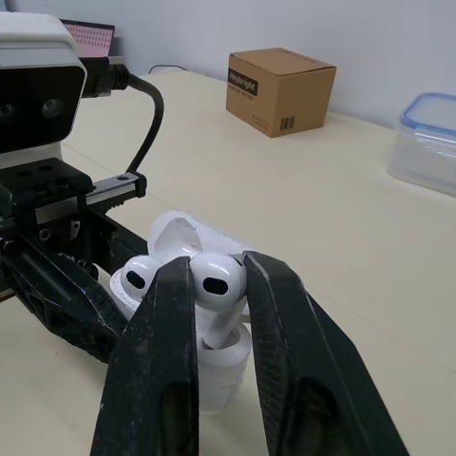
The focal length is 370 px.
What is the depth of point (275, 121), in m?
0.544
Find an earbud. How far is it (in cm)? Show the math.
Location: (139, 271)
Edges: (127, 292), (148, 255)
Size in pixels = sqrt((148 - 127)^2 + (292 - 255)^2) = 43 px
Real size: about 1.4 cm
Depth = focal length * real size / size in pixels = 370 * 1.4 / 43 = 12.0 cm
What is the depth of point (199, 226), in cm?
11.7
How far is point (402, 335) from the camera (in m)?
0.279
